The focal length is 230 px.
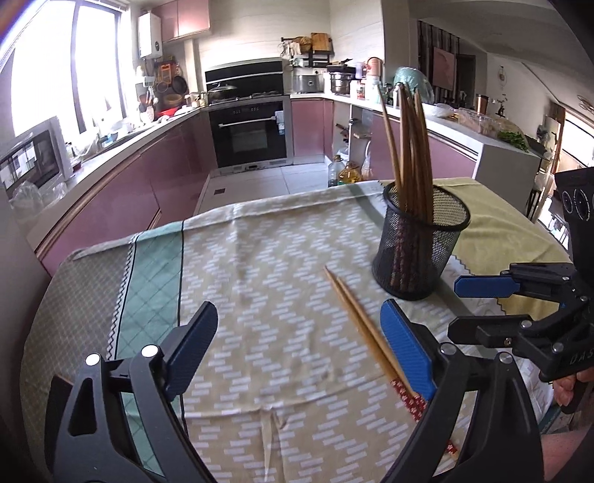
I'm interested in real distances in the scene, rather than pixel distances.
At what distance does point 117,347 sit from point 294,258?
23.7cm

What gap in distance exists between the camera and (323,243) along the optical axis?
29.0 cm

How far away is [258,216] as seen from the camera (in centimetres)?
32.4

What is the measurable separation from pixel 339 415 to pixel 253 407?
0.067 meters

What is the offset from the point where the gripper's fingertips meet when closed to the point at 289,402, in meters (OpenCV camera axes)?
(-0.007, 0.090, 0.015)

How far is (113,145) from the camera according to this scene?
39.80 inches

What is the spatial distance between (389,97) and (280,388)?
153.5 centimetres

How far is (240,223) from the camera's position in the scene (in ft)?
1.024

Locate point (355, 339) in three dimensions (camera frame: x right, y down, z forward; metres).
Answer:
(0.050, 0.088, 0.188)

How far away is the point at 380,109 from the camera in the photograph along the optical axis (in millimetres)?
1060

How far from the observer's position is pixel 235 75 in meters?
1.957

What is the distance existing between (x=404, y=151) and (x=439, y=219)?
8.0 centimetres

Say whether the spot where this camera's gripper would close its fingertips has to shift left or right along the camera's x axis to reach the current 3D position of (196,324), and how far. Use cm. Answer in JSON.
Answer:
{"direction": "left", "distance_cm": 4.5}

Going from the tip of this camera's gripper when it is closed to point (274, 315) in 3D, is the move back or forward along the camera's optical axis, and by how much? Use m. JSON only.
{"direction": "forward", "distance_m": 0.081}

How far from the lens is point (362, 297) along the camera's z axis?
0.224 m

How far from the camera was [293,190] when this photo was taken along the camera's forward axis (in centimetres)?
193.4

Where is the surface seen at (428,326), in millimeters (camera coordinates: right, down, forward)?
(127, 84, 187)

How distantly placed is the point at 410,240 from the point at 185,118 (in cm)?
183.1

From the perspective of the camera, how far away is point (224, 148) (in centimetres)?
212.1

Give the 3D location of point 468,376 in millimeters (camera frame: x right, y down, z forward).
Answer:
(57, 45, 50)

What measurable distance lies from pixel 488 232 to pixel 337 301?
298 millimetres

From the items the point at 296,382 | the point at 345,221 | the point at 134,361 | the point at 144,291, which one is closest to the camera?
the point at 134,361

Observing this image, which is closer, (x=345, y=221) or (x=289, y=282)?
(x=289, y=282)

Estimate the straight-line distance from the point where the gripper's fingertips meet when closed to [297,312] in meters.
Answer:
0.090

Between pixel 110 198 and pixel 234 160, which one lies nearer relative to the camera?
pixel 110 198

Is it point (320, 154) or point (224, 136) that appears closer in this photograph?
point (224, 136)

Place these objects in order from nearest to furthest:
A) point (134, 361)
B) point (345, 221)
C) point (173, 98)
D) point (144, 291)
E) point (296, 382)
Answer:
point (134, 361)
point (296, 382)
point (144, 291)
point (345, 221)
point (173, 98)
